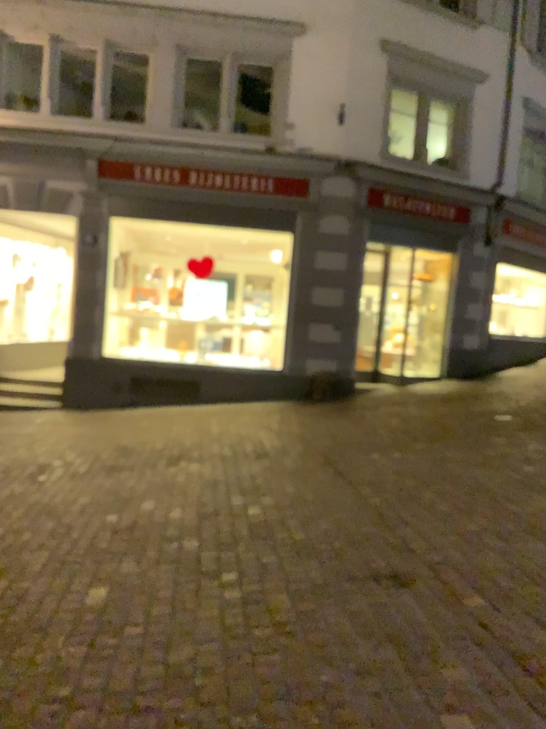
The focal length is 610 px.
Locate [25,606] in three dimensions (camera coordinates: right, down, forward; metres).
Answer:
(-1.13, 1.14, 2.80)

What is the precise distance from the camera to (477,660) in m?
2.22

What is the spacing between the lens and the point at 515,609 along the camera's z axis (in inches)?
103

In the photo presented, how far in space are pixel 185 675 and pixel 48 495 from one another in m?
2.83

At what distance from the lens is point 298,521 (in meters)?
3.83

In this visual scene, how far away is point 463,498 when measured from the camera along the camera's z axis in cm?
417

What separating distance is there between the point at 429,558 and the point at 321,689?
129 centimetres

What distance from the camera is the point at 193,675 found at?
2.20 m

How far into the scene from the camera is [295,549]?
11.0 feet

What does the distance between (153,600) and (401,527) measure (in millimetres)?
1573

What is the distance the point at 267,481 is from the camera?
4816mm

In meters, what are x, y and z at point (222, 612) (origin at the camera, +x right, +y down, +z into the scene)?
(-0.22, 1.11, 2.67)

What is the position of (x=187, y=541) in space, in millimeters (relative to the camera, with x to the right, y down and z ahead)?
(-492, 1077, 3572)

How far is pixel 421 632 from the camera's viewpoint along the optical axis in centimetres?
244

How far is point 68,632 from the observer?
254 centimetres
